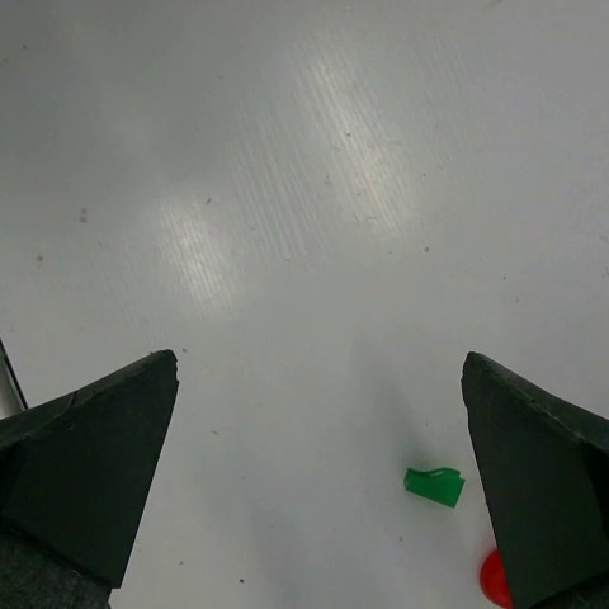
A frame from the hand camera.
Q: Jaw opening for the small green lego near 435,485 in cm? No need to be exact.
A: 2 centimetres.
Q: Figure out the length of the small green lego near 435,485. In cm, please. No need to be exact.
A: 3 centimetres.
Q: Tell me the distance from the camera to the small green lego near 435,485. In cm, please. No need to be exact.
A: 30 centimetres.
